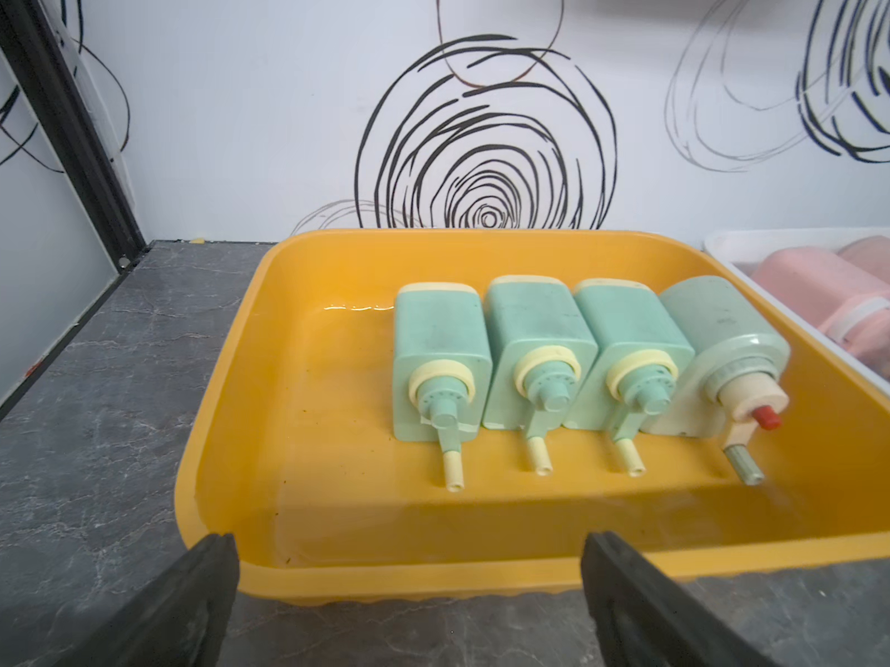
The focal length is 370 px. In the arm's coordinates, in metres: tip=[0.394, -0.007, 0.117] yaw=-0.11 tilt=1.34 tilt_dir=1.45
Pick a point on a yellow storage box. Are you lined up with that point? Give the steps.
Yellow storage box: pixel (251, 404)
Spot straight below the gripper: (395, 659)
Gap right in the image ≈ -0.088 m
Gap up in the image ≈ 0.103 m
Image right, in the arm's axes = (cos(yaw), sin(yaw)) = (cos(-0.11), sin(-0.11)) = (0.994, -0.110)
Image up, in the arm's axes = (-sin(yaw), cos(yaw)) = (0.110, 0.994)
Move = gap right · image right + gap up · image up = -0.088 · (0.994, -0.110) + 0.103 · (0.110, 0.994) = (-0.076, 0.112) m
Goal = tip + move = (0.394, -0.007) + (-0.076, 0.112) = (0.318, 0.105) m
Distance to move = √((-0.076)² + 0.112²) = 0.135 m
Lined up (within 0.02 m)? 0.135 ≥ 0.02, so no
